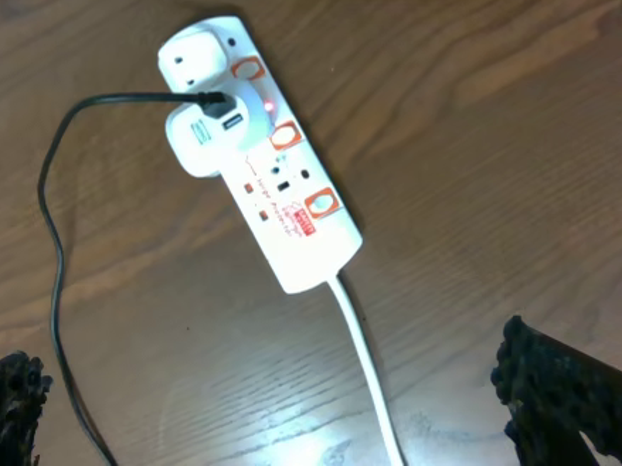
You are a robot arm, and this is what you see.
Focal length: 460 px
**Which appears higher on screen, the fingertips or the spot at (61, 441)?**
The fingertips

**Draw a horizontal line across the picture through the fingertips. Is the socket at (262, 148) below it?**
No

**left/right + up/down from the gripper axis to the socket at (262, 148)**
Right 0.7 centimetres, then down 2.4 centimetres

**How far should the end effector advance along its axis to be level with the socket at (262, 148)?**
About 24.0 centimetres

